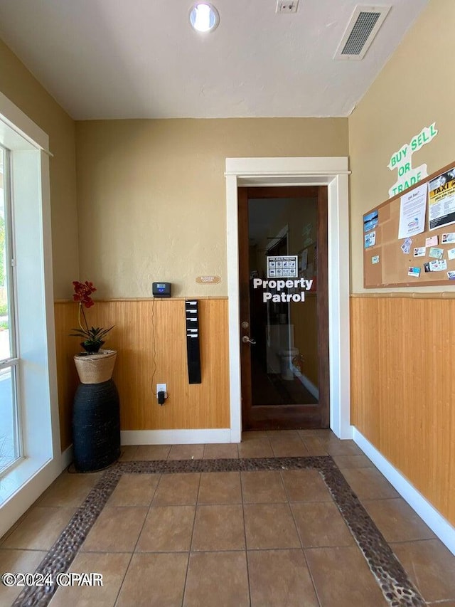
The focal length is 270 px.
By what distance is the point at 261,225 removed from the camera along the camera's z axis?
8.10ft

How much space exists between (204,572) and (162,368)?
54.0 inches

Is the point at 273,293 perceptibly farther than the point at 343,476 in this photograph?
Yes

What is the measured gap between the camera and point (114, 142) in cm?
229

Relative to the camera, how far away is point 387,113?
182 centimetres

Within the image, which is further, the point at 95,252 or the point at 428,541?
the point at 95,252

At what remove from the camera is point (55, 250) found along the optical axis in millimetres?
2010

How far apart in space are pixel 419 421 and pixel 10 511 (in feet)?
7.86

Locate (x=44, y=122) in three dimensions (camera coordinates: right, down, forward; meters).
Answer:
(-1.32, -1.30, 1.94)

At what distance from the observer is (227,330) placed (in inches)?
92.2

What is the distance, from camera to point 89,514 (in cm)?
159

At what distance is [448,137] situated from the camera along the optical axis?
1351mm

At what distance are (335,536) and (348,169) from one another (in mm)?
2581

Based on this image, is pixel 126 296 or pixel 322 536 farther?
pixel 126 296

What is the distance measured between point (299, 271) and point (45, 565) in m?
2.49

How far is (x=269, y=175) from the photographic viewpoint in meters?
2.31

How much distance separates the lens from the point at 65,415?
2100mm

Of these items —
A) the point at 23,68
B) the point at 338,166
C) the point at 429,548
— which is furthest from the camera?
the point at 338,166

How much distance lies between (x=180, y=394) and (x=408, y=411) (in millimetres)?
1676

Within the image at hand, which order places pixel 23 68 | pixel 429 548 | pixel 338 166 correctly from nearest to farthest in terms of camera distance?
1. pixel 429 548
2. pixel 23 68
3. pixel 338 166

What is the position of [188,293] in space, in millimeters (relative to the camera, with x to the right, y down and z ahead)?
(-335, -86, 2326)

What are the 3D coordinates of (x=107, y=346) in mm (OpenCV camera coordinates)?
(-1039, 376, 2336)

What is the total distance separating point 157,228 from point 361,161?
69.0 inches
